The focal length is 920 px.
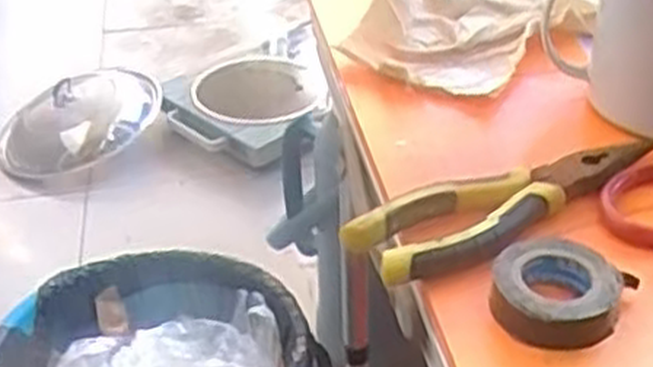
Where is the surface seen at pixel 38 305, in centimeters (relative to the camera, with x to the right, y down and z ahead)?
(-27.1, 11.4, 87.1)

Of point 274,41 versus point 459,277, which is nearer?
point 459,277

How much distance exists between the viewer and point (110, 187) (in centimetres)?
144.6

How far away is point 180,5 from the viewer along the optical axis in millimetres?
1945

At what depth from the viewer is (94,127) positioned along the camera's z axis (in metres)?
1.485

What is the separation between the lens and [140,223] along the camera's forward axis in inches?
56.09

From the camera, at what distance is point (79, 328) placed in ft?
2.914

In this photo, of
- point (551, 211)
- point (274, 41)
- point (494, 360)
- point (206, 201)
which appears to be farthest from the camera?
point (274, 41)

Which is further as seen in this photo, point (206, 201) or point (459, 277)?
point (206, 201)

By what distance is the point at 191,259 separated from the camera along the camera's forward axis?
905mm

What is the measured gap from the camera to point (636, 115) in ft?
1.676

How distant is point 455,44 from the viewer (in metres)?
0.583

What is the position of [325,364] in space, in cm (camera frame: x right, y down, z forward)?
(-0.1, 16.3, 82.9)

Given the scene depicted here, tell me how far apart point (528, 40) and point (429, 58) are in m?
0.066

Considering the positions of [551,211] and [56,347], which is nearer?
[551,211]

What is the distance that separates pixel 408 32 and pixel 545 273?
22.5 cm

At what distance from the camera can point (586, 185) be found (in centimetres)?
46.3

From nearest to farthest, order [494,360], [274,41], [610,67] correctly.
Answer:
1. [494,360]
2. [610,67]
3. [274,41]

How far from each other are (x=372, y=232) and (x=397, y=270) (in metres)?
0.028

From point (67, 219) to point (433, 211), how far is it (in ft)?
3.548

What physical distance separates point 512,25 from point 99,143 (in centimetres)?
96.0

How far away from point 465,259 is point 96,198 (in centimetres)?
110.4

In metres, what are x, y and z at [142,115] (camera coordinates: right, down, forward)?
(-0.298, -0.110, 1.483)
